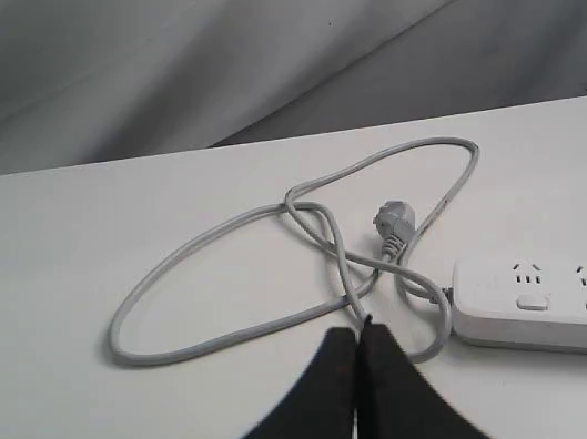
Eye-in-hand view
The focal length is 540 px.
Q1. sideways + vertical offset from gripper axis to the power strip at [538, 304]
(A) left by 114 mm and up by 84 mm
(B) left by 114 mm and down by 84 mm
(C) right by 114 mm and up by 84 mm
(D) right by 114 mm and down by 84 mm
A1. (D)

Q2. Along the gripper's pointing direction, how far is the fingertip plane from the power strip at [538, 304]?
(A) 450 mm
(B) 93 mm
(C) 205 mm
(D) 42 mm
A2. (C)

